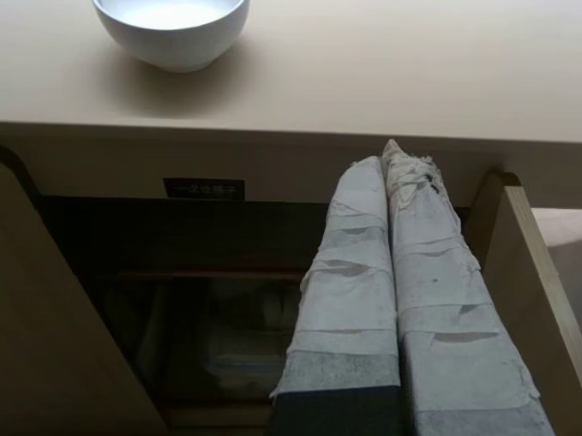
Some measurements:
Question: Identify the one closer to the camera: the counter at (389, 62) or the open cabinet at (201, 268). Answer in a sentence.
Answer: The counter is nearer the lens.

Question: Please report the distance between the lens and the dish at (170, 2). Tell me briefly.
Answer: Roughly 464 millimeters.

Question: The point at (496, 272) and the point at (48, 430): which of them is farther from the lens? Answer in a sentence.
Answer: The point at (48, 430) is farther.

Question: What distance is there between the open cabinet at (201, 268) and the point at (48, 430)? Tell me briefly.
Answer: roughly 600 millimeters

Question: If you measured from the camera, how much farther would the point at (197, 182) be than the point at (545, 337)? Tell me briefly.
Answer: Around 85 millimeters, I think.

